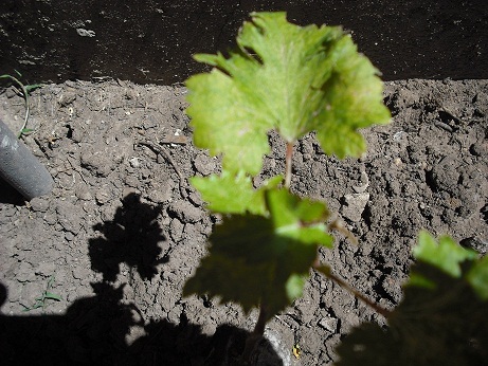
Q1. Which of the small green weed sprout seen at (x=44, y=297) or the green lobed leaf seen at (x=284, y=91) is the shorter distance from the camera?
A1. green lobed leaf

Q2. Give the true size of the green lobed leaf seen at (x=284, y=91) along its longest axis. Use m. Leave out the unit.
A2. 0.112

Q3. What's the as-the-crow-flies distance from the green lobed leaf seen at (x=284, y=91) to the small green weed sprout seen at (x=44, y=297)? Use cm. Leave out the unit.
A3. 28.2

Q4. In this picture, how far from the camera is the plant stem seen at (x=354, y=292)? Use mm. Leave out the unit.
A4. 321

